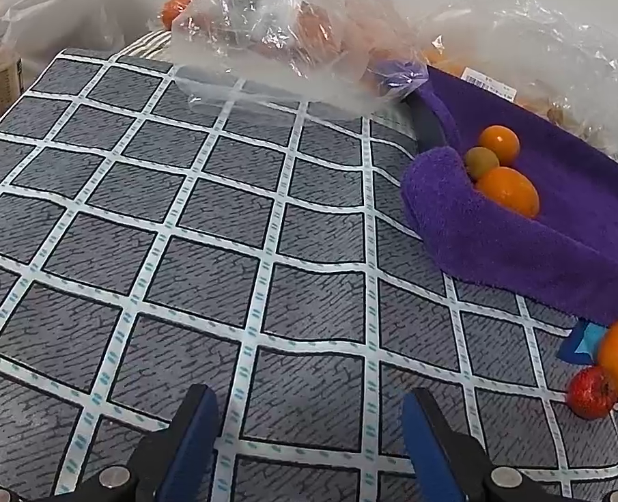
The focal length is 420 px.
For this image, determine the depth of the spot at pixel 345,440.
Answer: 11.8 cm.
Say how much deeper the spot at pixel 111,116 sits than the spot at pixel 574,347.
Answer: 2.7 cm.
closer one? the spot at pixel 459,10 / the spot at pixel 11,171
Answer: The spot at pixel 11,171.
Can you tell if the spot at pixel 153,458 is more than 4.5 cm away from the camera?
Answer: Yes.
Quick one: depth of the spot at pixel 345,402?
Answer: 12.7 cm.
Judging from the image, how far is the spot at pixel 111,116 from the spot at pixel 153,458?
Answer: 19.0 cm.
